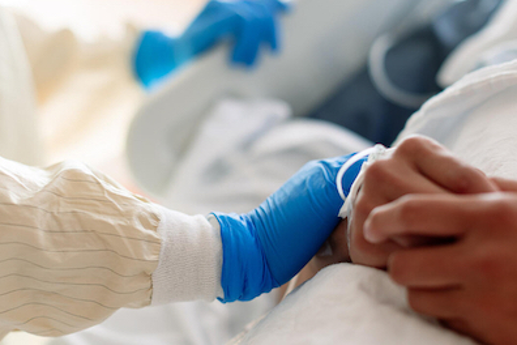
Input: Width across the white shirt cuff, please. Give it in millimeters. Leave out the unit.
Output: 65
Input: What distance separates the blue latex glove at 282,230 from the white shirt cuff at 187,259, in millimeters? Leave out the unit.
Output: 81
